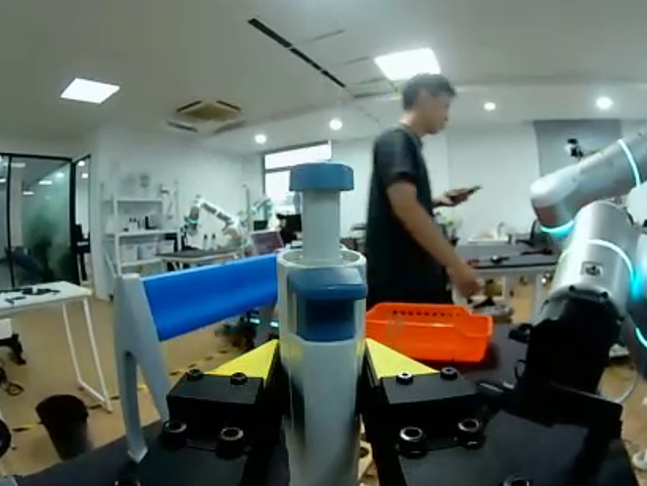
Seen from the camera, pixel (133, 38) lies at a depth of 6.8 feet.
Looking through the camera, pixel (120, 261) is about 13.0 feet away.
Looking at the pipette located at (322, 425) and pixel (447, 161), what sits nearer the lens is the pipette located at (322, 425).
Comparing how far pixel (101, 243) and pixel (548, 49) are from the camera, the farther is pixel (101, 243).
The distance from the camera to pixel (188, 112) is 13.5 feet.
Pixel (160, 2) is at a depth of 5.6 feet.
